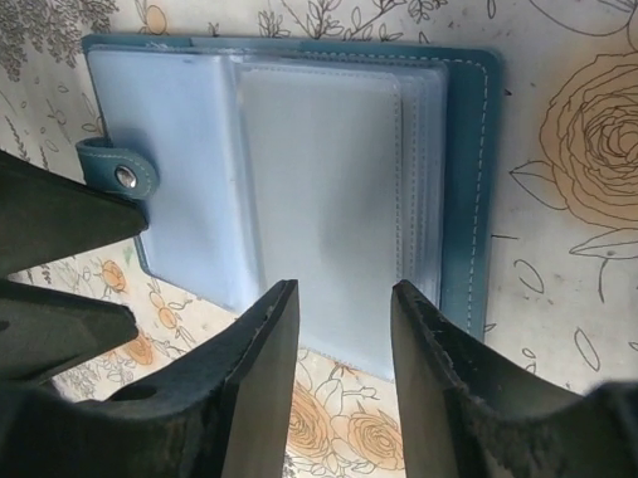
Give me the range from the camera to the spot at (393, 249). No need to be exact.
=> 0.16 m
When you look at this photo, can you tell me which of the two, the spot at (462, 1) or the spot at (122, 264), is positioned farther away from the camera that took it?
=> the spot at (122, 264)
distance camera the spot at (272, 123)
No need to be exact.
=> 0.17 m
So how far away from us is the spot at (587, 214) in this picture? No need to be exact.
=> 0.13 m
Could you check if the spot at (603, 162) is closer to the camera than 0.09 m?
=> nope
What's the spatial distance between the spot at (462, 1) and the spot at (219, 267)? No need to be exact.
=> 0.13 m
